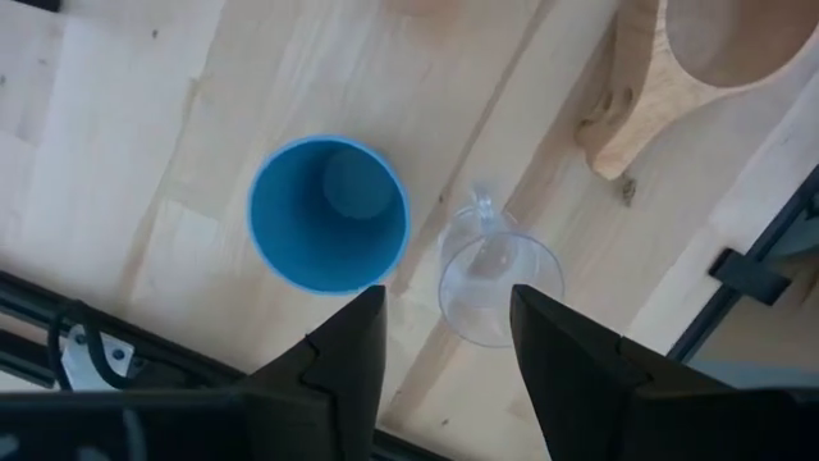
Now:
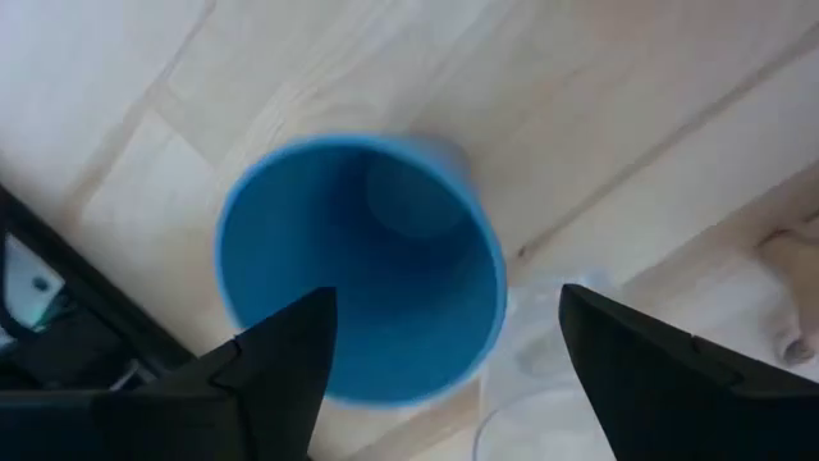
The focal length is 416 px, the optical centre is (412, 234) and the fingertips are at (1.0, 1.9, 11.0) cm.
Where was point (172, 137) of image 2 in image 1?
[183, 212]
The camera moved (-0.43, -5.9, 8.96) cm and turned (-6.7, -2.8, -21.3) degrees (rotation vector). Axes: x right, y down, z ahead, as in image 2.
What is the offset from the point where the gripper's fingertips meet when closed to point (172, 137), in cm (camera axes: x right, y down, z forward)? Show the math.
Same point in image 1: (183, 212)
Lens distortion: small
Corrected for the turn = (183, 212) rotated by (6.7, 2.8, 21.3) degrees = (236, 86)
Shift in x = 236 - 172 = 64 px
Pixels from centre = 236 - 412 = -176 px
Depth = (focal length × move right - pixels from centre × move ahead) / shift = (416 × (-0.43) - (-176) × 8.96) / 64 = (-178.88 - (-1576.96)) / 64 = 1398.08 / 64 = 21.8 cm
Right of the camera ≈ -12.7 cm
Down from the camera ≈ -5.2 cm
Offset = (right, down, depth) - fingertips = (-12.7, -5.2, 21.8) - (1.0, 1.9, 11.0) = (-13.7, -7.1, 10.8) cm
Between the fingers? no
